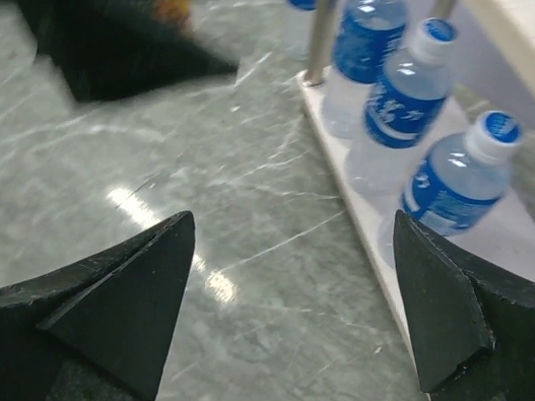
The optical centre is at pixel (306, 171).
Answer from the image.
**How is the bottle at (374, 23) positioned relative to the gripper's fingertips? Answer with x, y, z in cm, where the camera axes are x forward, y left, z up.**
(20.5, -6.6, 15.0)

